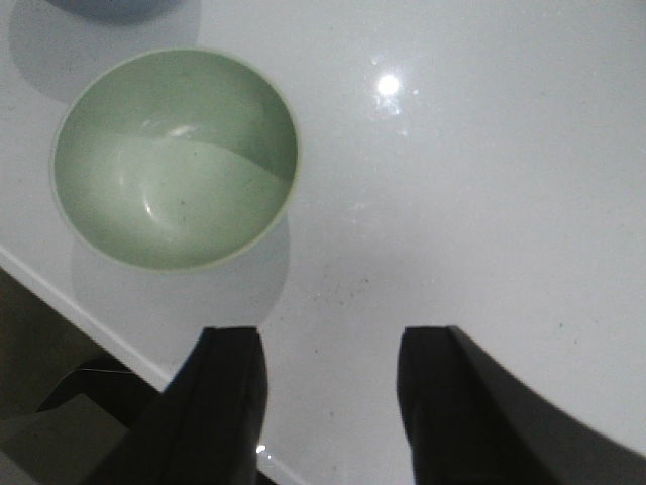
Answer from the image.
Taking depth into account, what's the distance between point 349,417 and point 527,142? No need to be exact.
Around 0.21 metres.
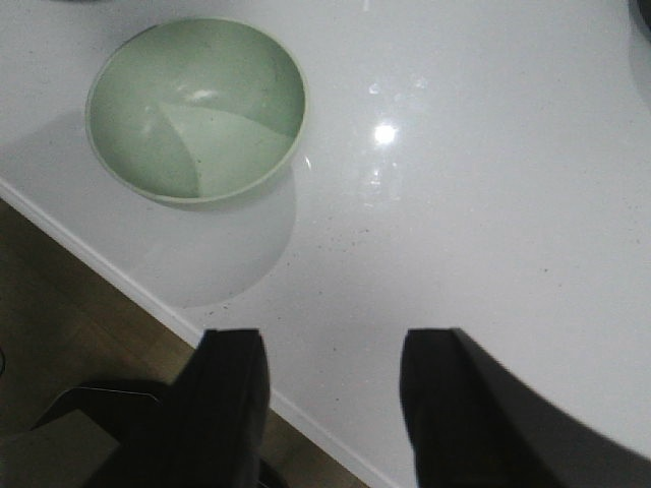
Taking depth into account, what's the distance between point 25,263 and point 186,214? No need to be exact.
Around 0.91 metres.
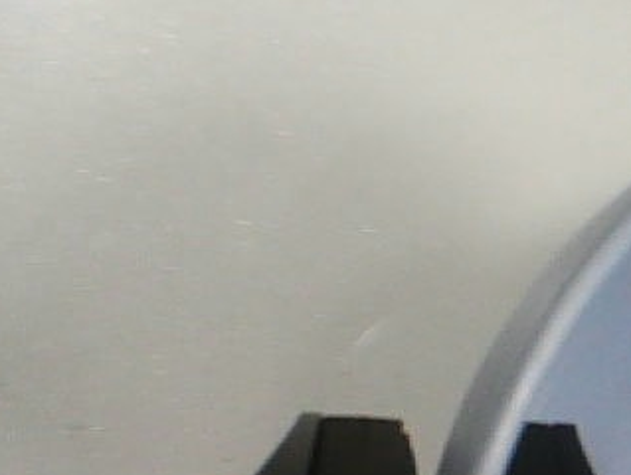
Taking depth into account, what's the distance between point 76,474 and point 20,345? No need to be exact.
Around 0.04 metres.
